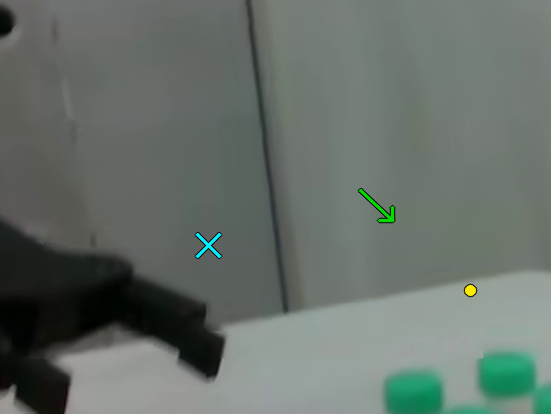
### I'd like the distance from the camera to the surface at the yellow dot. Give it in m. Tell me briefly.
Somewhere near 0.88 m.

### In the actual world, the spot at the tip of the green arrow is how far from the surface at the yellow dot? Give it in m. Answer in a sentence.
It's about 0.45 m.

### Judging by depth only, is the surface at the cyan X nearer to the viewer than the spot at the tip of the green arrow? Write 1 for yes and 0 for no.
0

